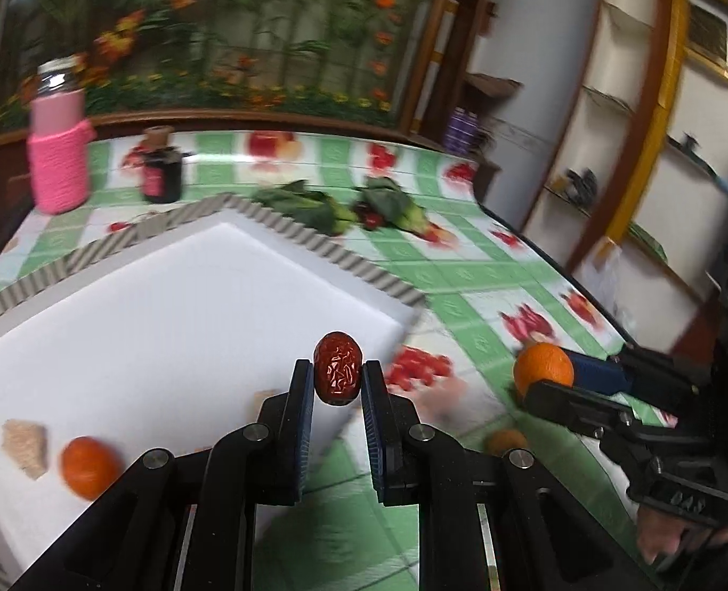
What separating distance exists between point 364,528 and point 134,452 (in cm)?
12.9

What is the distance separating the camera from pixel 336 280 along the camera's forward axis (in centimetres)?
28.6

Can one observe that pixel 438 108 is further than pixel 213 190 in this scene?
Yes

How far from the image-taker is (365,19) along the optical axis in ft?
3.325

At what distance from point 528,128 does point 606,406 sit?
5.854 feet

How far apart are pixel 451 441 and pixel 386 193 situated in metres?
0.381

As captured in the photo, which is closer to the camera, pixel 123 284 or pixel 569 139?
pixel 123 284

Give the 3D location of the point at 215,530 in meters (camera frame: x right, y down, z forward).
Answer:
(-0.026, 0.044, 0.045)

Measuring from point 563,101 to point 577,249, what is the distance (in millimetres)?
769

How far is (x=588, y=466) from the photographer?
0.203 metres

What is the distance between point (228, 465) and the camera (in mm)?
63

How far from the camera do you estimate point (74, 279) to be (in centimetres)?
17.8

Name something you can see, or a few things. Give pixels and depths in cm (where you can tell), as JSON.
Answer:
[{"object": "white tray", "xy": [169, 308], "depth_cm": 21.2}, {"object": "small dark jar", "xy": [162, 172], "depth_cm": 30.8}, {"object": "pale beige chunk", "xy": [25, 446]}, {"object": "pink knitted bottle", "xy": [58, 159]}, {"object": "wrinkled red date", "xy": [338, 376], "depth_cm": 12.0}]

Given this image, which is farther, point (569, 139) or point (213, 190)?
point (569, 139)

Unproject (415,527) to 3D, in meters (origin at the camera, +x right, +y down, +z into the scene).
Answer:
(0.031, 0.128, 0.147)

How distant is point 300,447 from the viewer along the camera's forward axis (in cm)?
7.6

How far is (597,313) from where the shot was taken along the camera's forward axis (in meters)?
0.442

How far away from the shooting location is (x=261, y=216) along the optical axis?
0.297 meters
